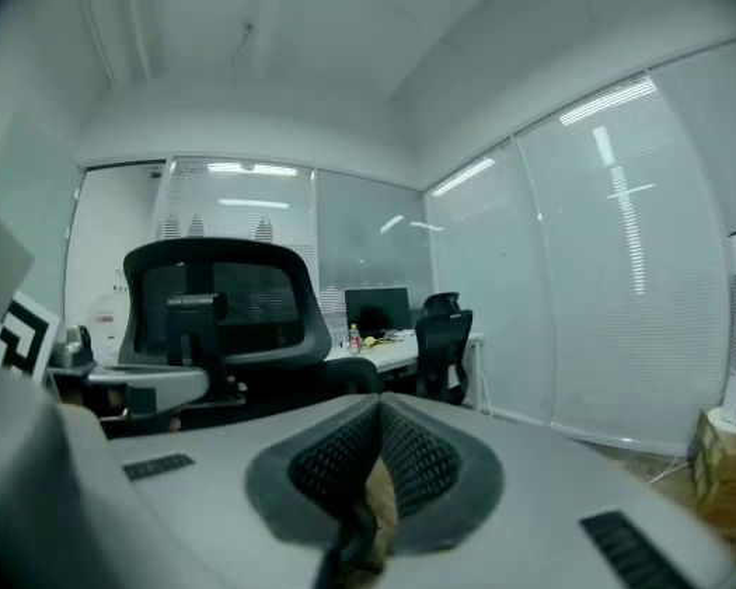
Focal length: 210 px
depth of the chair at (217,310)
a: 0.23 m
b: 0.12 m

a

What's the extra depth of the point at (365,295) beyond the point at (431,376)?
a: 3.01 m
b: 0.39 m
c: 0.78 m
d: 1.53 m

b

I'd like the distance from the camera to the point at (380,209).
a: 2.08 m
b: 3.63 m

a

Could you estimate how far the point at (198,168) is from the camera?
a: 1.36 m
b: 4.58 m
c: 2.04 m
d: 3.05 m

a

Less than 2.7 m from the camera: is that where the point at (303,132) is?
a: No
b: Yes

b

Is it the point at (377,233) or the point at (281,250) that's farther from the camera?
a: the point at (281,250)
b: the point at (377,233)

b

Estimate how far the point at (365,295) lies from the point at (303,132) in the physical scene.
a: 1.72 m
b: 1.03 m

a

